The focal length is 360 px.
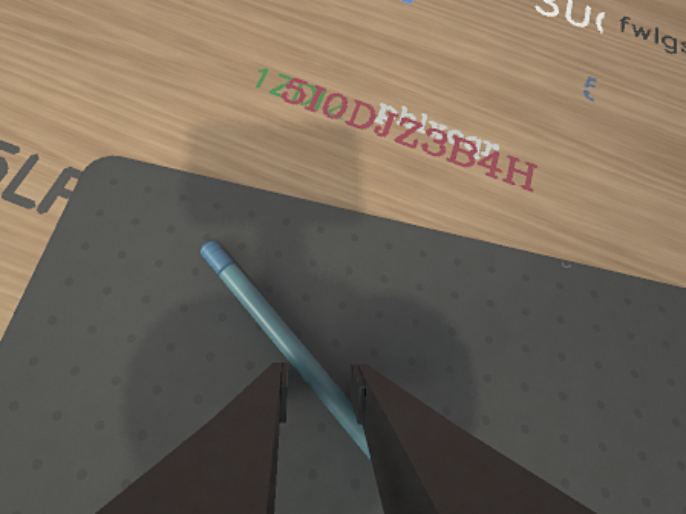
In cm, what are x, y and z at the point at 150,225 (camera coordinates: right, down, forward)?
(-7.2, -1.2, 12.6)

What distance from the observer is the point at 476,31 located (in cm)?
19.4

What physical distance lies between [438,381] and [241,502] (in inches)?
3.63

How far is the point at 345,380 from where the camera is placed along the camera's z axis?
0.124 meters

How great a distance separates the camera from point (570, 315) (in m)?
0.149

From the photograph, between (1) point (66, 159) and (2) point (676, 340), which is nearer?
(1) point (66, 159)

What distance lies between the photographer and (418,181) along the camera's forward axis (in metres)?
0.158

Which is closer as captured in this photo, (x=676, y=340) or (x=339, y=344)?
(x=339, y=344)

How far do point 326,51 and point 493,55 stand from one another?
84mm

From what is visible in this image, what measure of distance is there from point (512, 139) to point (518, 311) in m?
0.080

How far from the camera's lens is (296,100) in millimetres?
159

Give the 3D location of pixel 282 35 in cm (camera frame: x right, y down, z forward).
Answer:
(-3.0, -10.5, 16.9)

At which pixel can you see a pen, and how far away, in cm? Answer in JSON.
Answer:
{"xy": [285, 341], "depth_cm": 11.6}

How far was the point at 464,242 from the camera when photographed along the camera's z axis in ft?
0.492

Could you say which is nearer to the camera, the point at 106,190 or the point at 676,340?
the point at 106,190

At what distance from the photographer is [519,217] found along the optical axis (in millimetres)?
161

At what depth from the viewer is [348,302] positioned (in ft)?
0.434

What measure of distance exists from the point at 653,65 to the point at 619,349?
15.6 centimetres
